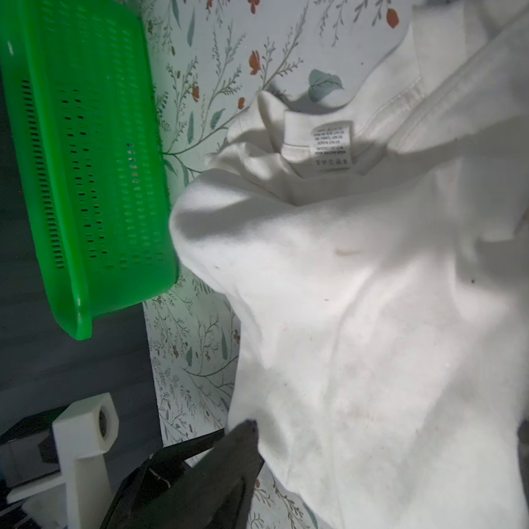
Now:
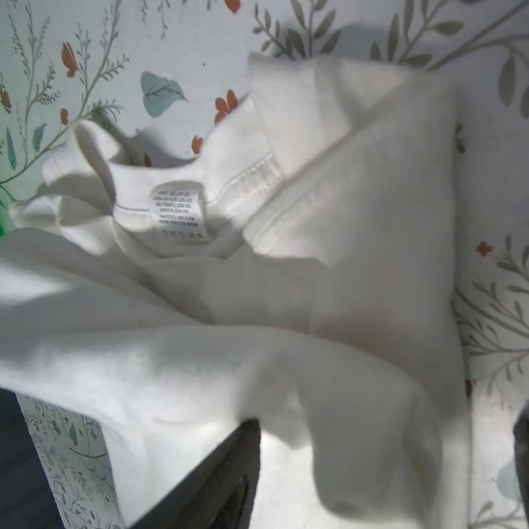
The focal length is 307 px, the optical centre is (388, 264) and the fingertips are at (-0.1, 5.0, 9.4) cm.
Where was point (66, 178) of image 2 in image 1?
[244, 133]
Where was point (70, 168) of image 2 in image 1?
[248, 127]
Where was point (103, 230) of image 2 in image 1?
[273, 162]
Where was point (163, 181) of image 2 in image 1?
[321, 124]
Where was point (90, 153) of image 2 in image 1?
[264, 114]
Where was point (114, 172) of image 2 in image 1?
[286, 118]
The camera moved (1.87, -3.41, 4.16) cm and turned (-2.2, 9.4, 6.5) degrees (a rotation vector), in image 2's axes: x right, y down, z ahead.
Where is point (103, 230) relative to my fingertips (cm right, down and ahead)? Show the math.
Match in image 1: (273, 162)
Lens distortion: small
Without the rotation = (273, 162) rotated by (2.2, -9.4, -6.5) degrees = (196, 158)
Disparity in x = 196 − 103 = 93 px
Pixels from centre = 196 − 388 = -192 px
Depth = (focal length × move right − pixels from centre × move ahead) ÷ disparity = (307 × 1.87 − (-192) × 4.16) ÷ 93 = (574.09 − (-798.72)) ÷ 93 = 1372.81 ÷ 93 = 14.8 cm
Right of the camera = (x − centre x) × depth ÷ focal length = (103 − 388) × 14.8 ÷ 307 = -13.7 cm
Down from the camera = (y − centre y) × depth ÷ focal length = (230 − 264) × 14.8 ÷ 307 = -1.6 cm
Offset = (right, down, depth) − fingertips = (-13.7, -1.6, 14.8) − (-0.1, 5.0, 9.4) = (-13.6, -6.6, 5.4) cm
Between the fingers? no
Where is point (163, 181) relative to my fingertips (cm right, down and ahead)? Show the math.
Match in image 1: (321, 124)
Lens distortion: small
Without the rotation = (321, 124) rotated by (2.2, -9.4, -6.5) degrees = (246, 113)
Disparity in x = 246 − 163 = 83 px
Pixels from centre = 246 − 388 = -142 px
Depth = (focal length × move right − pixels from centre × move ahead) ÷ disparity = (307 × 1.87 − (-142) × 4.16) ÷ 83 = (574.09 − (-590.72)) ÷ 83 = 1164.81 ÷ 83 = 14.0 cm
Right of the camera ≈ -10.2 cm
Down from the camera ≈ -3.6 cm
Offset = (right, down, depth) − fingertips = (-10.2, -3.6, 14.0) − (-0.1, 5.0, 9.4) = (-10.1, -8.6, 4.6) cm
Between the fingers? no
